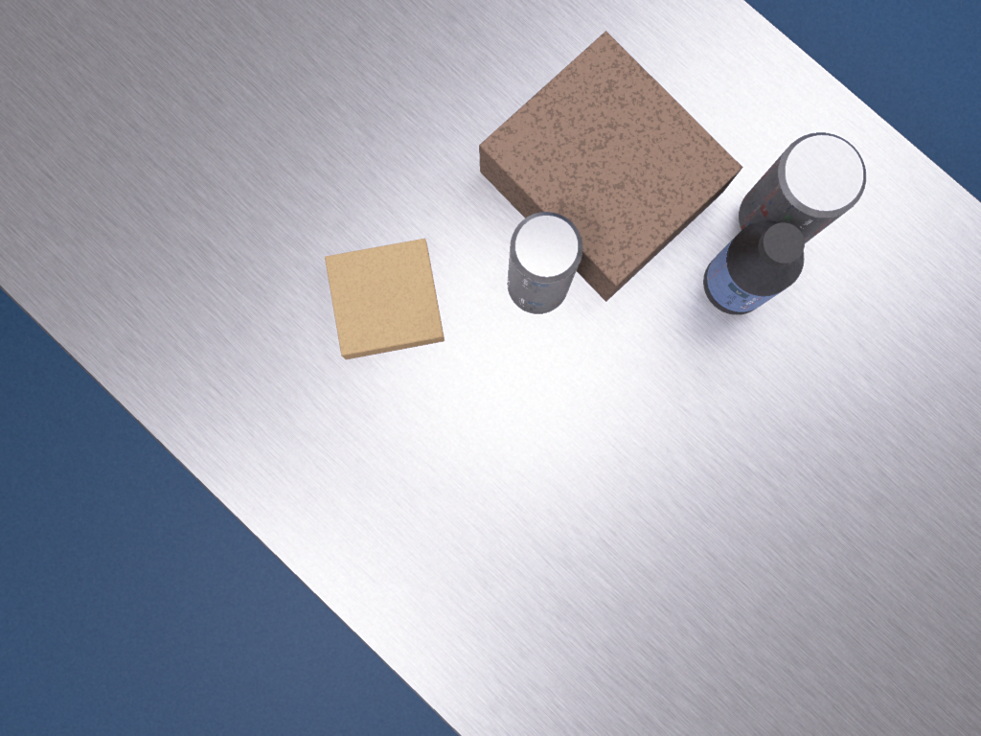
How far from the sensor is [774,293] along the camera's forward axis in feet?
2.369

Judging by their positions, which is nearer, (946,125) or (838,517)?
(838,517)

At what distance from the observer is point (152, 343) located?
2.642ft

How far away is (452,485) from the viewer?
2.593 ft

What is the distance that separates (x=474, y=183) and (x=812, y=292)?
0.308 m

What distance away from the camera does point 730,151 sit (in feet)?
2.711

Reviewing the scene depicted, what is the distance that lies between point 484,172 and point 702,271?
0.681 ft

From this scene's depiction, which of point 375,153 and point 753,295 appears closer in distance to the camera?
point 753,295

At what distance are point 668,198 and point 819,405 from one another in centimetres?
22.2

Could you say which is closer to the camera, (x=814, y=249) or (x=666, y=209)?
(x=666, y=209)

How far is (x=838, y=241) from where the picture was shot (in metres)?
0.816

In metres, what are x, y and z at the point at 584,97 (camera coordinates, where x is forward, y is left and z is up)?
(0.762, -0.077, 0.220)

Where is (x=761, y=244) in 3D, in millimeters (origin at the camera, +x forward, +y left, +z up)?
(684, -197, 90)

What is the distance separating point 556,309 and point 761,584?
28.6 centimetres

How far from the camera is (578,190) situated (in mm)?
753

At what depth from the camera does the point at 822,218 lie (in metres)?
0.699

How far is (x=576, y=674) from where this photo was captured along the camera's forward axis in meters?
0.771
